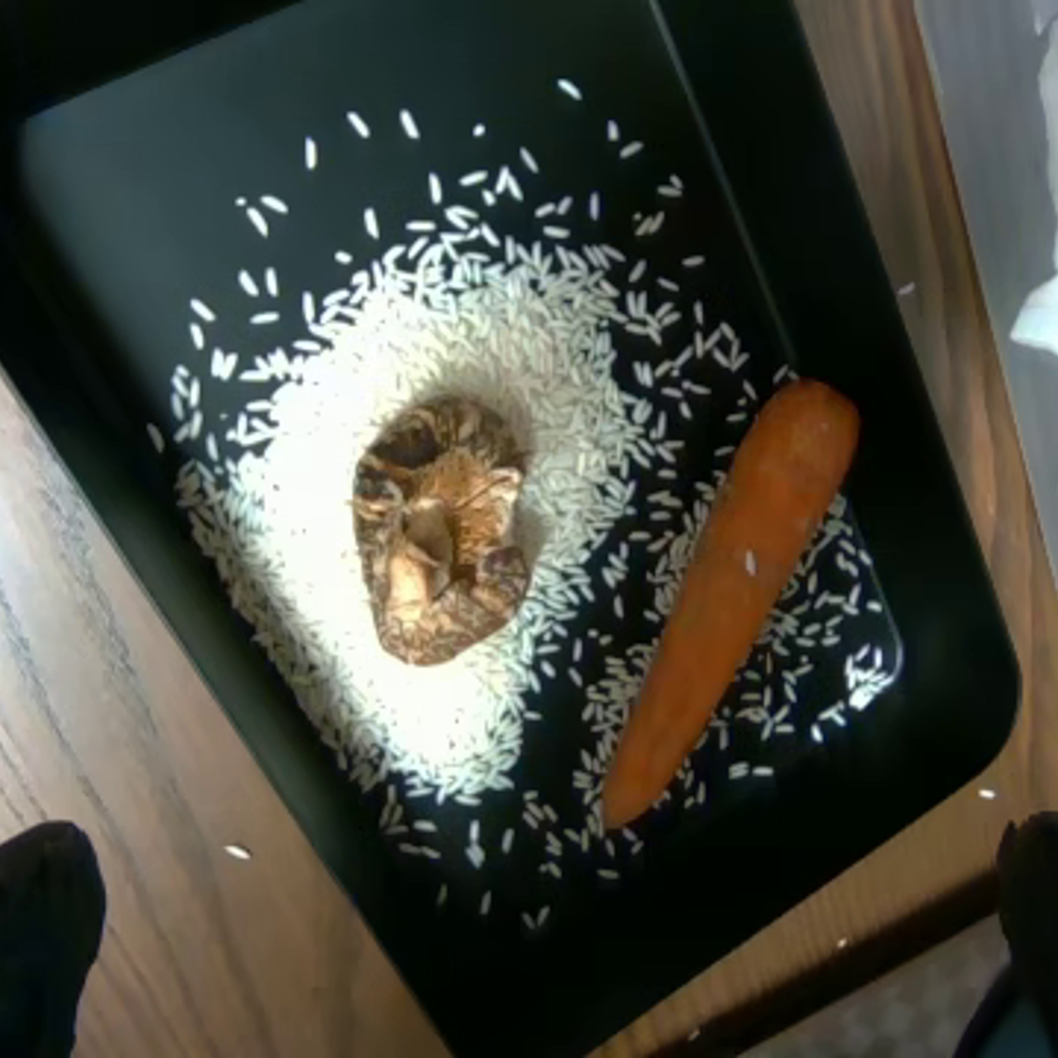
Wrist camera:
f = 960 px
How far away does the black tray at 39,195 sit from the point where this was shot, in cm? 20.9cm
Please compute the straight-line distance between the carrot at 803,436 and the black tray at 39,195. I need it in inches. 7.5in
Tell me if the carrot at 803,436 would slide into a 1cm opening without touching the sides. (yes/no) No
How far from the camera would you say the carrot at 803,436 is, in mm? 251mm
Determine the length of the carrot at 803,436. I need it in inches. 5.3in
